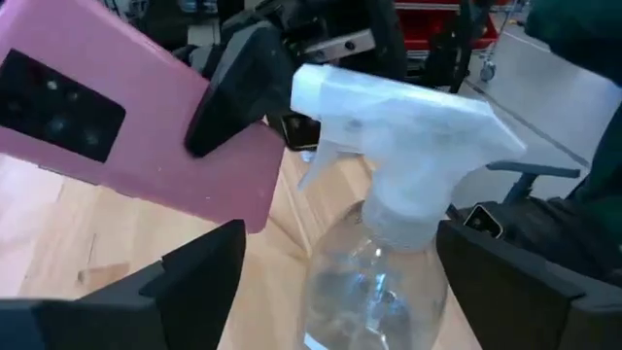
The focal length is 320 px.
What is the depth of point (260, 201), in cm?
21.0
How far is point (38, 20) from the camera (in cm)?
11.9
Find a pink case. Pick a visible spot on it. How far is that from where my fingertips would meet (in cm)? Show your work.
Where the fingertips would meet: at (342, 234), depth ≈ 11.0 cm
Pink case: at (65, 32), depth ≈ 12.5 cm
Ahead = object depth - fingertip depth = 12.5 - 11.0 = 1.5 cm
Right of the fingertips ≈ -11.0 cm
Down from the fingertips ≈ -7.8 cm
Total distance = √(ahead² + right² + down²) = √(1.5² + (-11.0)² + (-7.8)²) = 13.6 cm
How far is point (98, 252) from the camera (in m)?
0.351
